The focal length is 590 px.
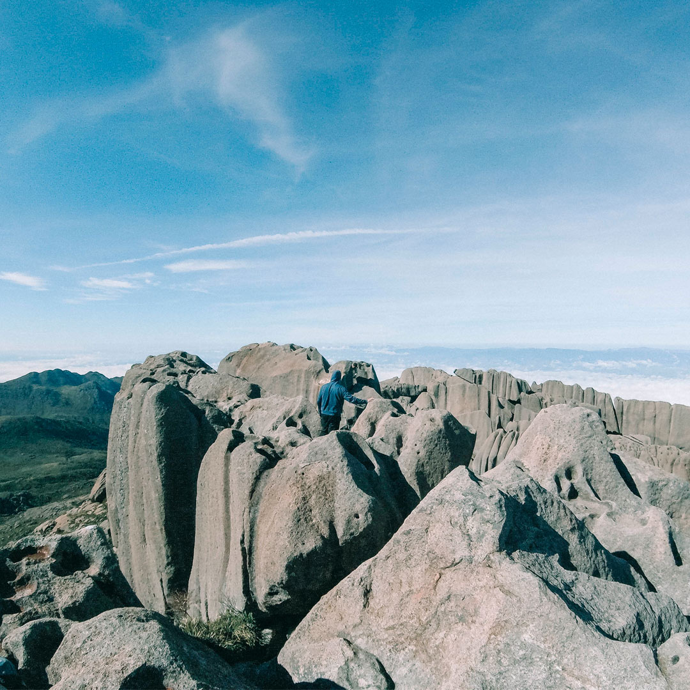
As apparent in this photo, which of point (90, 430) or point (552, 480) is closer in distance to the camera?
point (552, 480)

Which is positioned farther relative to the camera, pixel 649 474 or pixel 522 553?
pixel 649 474

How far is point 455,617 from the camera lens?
5.27 m

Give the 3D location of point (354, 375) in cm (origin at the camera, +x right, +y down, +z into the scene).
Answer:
(39, 129, 2458)

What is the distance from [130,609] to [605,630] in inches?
162

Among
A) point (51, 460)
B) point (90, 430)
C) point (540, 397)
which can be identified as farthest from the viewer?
point (90, 430)

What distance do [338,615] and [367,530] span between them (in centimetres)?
152

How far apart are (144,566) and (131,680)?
885cm

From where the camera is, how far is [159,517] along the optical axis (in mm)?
12047

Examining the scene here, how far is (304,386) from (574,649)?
19.1 m

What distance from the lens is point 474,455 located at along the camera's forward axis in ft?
50.8

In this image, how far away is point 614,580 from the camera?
260 inches

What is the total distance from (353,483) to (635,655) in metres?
3.84

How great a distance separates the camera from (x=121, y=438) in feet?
46.4

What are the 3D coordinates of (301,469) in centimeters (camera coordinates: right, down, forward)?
(-60, 169, 800)

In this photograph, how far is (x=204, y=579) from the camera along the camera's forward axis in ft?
31.3

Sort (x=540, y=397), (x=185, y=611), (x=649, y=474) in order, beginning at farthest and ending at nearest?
1. (x=540, y=397)
2. (x=185, y=611)
3. (x=649, y=474)

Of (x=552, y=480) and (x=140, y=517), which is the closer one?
(x=552, y=480)

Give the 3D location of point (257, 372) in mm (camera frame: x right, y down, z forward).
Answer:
(-3825, 1219, 25797)

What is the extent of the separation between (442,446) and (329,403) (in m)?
3.99

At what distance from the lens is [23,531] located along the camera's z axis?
24.4 metres

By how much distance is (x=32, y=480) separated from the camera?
3878 cm

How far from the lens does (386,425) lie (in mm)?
11219
